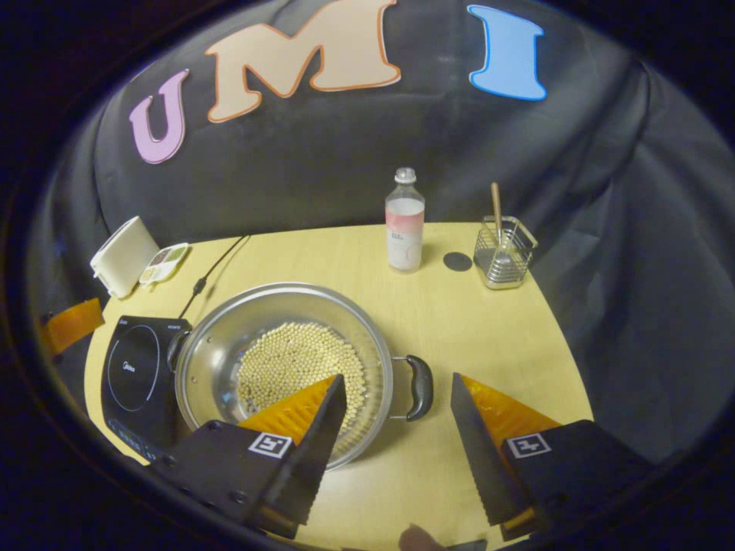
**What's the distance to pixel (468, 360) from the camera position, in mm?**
289

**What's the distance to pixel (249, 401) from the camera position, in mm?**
266

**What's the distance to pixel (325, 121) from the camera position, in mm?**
363

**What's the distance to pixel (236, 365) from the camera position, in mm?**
302

